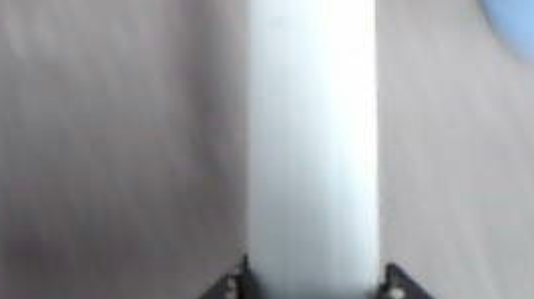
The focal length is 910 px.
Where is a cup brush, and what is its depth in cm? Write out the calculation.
Pixel: (312, 31)
Endpoints: (248, 91), (377, 90)
Span in the image = √((377 − 248)² + (91 − 90)²) = 129 px
Physical span ≈ 1.7 cm
Distance from the camera = focal length × physical span / span in the image = 910 × 1.7 / 129 = 12.0 cm
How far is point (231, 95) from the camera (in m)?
0.319
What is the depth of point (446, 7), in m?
0.360
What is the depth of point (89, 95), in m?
0.306
